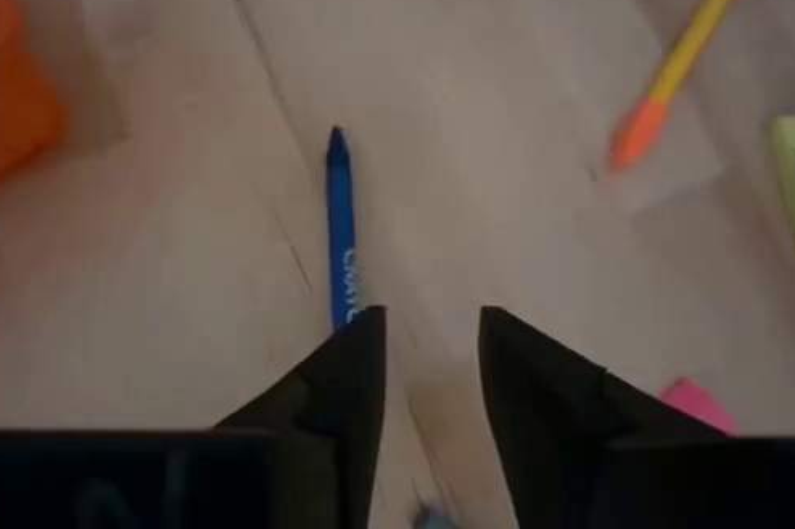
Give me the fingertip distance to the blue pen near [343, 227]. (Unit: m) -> 0.058m from the fingertips.
